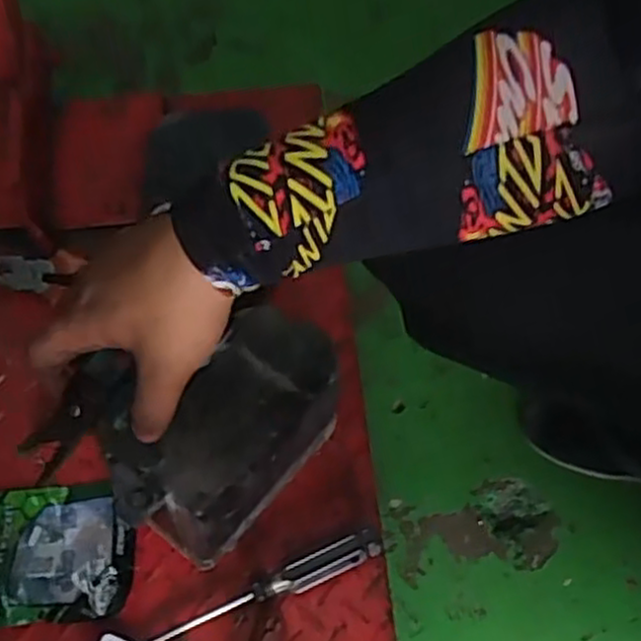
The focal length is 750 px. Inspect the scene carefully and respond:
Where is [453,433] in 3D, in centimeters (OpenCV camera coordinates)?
(13.9, 12.2, 75.9)

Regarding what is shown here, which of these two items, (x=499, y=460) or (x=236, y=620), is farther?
(x=499, y=460)

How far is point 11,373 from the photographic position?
641mm

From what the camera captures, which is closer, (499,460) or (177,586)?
(177,586)

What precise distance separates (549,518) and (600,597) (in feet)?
0.294

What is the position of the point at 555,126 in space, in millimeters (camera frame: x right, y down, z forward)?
(111, -87, 368)

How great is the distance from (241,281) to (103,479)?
0.938 feet

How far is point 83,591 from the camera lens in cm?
54.2

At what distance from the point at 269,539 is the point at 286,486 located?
45mm

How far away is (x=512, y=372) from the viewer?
78.2 cm

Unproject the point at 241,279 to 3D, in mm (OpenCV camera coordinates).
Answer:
(-39, -17, 385)

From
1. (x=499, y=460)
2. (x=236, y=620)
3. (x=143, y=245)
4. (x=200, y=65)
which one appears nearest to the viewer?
(x=143, y=245)

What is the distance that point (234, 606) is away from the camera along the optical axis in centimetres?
52.8

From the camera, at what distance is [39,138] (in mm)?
681

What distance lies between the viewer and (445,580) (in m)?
0.687

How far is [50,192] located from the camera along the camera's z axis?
67.7 cm

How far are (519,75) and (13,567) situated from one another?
47.1 cm

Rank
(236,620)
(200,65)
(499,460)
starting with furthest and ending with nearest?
(200,65) → (499,460) → (236,620)

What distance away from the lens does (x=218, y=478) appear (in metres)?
0.483

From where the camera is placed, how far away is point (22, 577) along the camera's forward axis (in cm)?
53.5

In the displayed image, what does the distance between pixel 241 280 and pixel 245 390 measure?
153 mm

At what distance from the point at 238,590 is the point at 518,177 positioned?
349 millimetres
